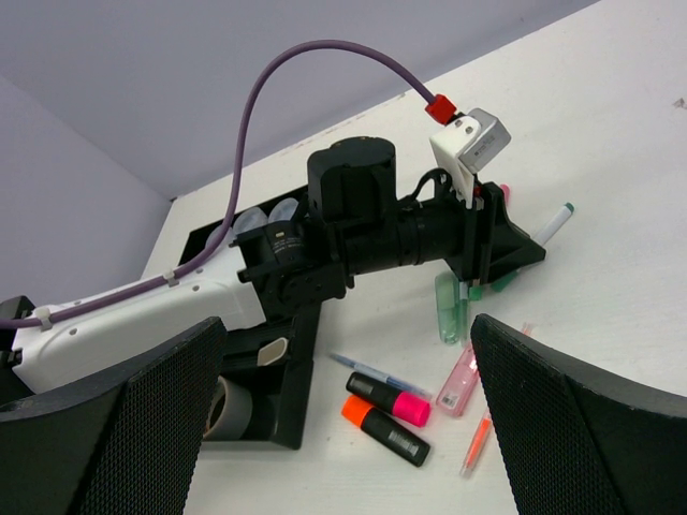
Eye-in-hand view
Taking depth into account, what's the distance between the spot at pixel (161, 47) and the spot at pixel (512, 410)? Answer: roughly 0.858 m
Taking depth into account, what's the distance between the spot at pixel (58, 41) and the spot at pixel (446, 460)? Answer: roughly 0.936 m
Taking depth into account, what's the distance between the spot at pixel (459, 62) and the spot at pixel (459, 90)? Answer: roughly 0.091 m
Guess how far the spot at pixel (459, 62) is from the lens. Answer: roughly 0.716 m
